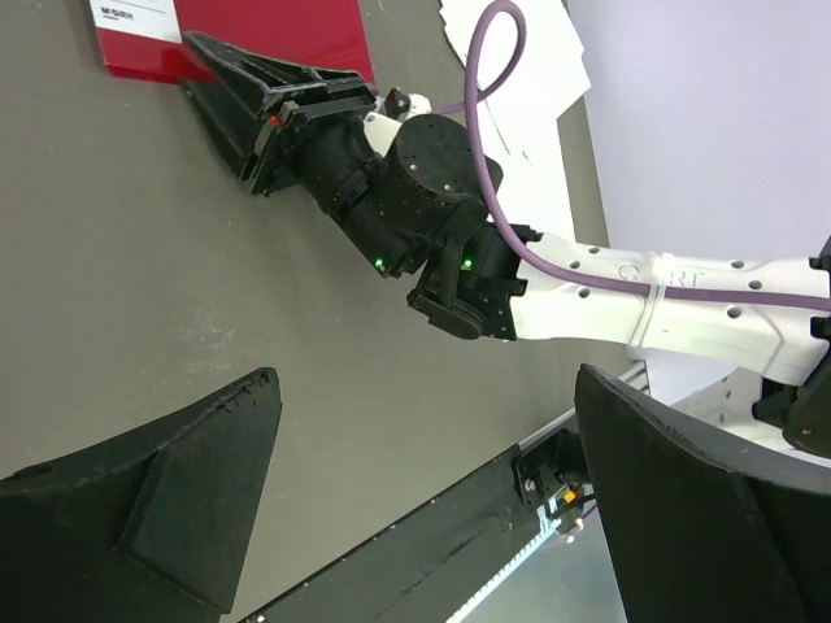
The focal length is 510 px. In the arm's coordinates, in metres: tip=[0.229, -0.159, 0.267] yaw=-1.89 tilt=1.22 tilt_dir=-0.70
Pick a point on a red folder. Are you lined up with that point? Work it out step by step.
Red folder: at (318, 33)
Spot straight below the gripper: (153, 394)
Offset right in the picture ≈ 0.100 m
Offset up in the picture ≈ 0.316 m
Picture right, in the arm's axes = (cos(yaw), sin(yaw)) = (cos(-1.89), sin(-1.89)) = (-0.314, -0.949)
Picture up, in the arm's axes = (-sin(yaw), cos(yaw)) = (0.949, -0.314)
Move = offset right · picture right + offset up · picture up = 0.100 · (-0.314, -0.949) + 0.316 · (0.949, -0.314) = (0.268, -0.194) m
New position = tip + move = (0.229, -0.159) + (0.268, -0.194) = (0.497, -0.353) m
Distance to move = √(0.268² + (-0.194)²) = 0.331 m
Lined up (within 0.02 m)? 0.331 ≥ 0.02, so no
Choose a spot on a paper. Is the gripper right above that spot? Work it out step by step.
Paper: at (143, 22)
Spot straight below the gripper: (153, 394)
Offset right in the picture ≈ -0.037 m
Offset up in the picture ≈ 0.242 m
Picture right, in the arm's axes = (cos(yaw), sin(yaw)) = (cos(-1.89), sin(-1.89)) = (-0.314, -0.949)
Picture up, in the arm's axes = (-sin(yaw), cos(yaw)) = (0.949, -0.314)
Move = offset right · picture right + offset up · picture up = -0.037 · (-0.314, -0.949) + 0.242 · (0.949, -0.314) = (0.241, -0.041) m
New position = tip + move = (0.229, -0.159) + (0.241, -0.041) = (0.470, -0.200) m
Distance to move = √(0.241² + (-0.041)²) = 0.244 m
Lined up (within 0.02 m)? 0.244 ≥ 0.02, so no
